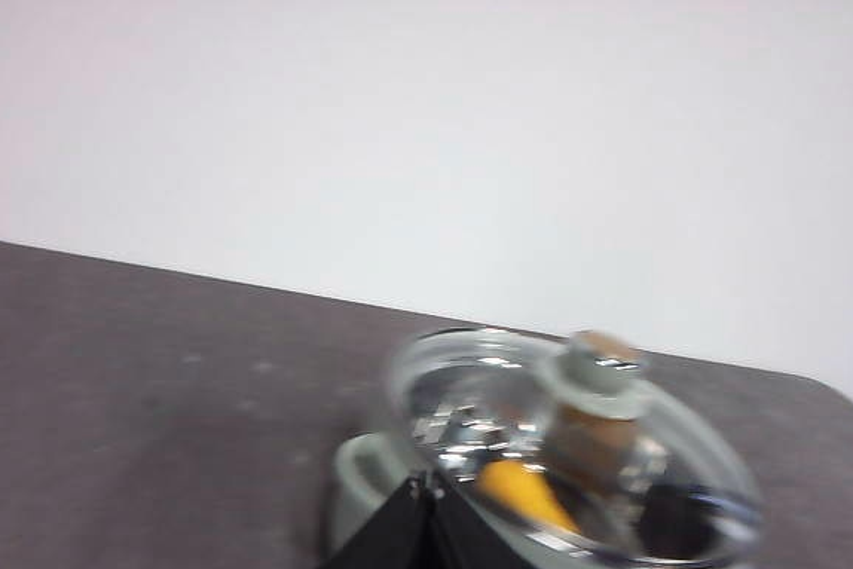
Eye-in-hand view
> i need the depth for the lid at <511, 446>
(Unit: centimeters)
That's 50.5cm.
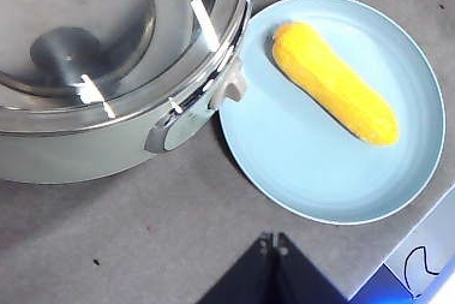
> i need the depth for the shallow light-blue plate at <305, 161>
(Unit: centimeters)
That's 44.9cm.
